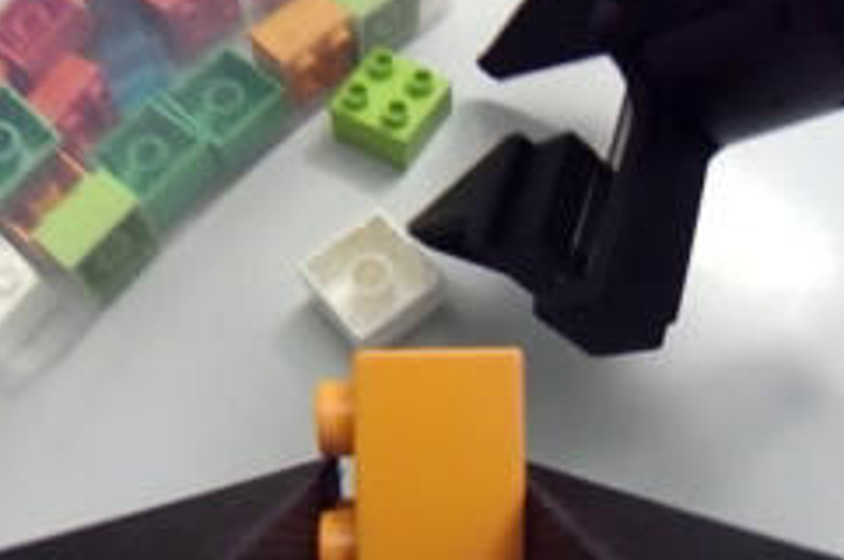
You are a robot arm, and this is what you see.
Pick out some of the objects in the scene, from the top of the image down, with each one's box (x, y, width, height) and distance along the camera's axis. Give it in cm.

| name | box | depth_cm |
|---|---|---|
| lime green toy brick | [329, 49, 123, 123] | 26.5 |
| lime green toy brick | [168, 52, 123, 120] | 23.9 |
| red toy brick | [28, 52, 91, 106] | 18.3 |
| lime green toy brick | [95, 102, 122, 129] | 22.7 |
| lime green toy brick | [32, 172, 126, 129] | 23.2 |
| white toy brick | [301, 214, 144, 136] | 24.0 |

